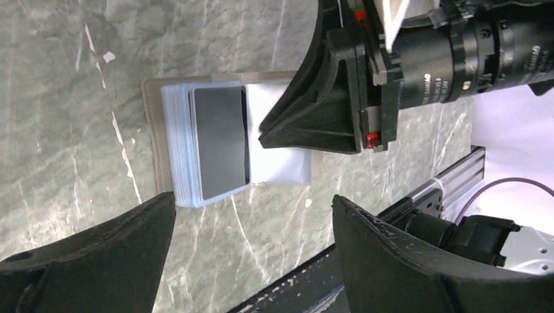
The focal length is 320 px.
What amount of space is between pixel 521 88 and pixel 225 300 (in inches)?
24.31

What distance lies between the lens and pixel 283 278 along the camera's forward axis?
36.4 centimetres

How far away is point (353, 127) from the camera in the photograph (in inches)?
8.64

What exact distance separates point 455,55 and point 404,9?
1.89 inches

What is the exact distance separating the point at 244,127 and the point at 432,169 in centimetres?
39.4

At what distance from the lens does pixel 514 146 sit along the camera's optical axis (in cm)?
61.8

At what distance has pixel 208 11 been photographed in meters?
0.254

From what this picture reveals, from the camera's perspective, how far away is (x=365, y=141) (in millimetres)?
234

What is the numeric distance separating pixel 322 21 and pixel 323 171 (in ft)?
0.668

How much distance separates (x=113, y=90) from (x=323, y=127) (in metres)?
0.153

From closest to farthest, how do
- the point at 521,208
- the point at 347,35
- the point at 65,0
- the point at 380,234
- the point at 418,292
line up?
the point at 418,292
the point at 380,234
the point at 347,35
the point at 65,0
the point at 521,208

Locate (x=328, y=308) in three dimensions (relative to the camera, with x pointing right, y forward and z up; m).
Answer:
(0.067, 0.415, -0.201)

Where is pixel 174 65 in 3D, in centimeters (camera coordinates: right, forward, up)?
(-8.0, 24.4, 7.0)

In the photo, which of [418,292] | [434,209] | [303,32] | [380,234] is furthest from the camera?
[434,209]

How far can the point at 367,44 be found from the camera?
17.1 centimetres

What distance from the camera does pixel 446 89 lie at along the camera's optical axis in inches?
7.70

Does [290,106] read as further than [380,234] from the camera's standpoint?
Yes

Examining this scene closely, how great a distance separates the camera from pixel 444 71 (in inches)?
7.40

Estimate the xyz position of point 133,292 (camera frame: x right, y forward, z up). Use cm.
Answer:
(-4.7, 10.2, -4.5)

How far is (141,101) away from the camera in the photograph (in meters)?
0.233

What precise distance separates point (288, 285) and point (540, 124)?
1.776 feet

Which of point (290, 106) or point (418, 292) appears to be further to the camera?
point (290, 106)

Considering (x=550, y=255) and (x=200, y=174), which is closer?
(x=200, y=174)
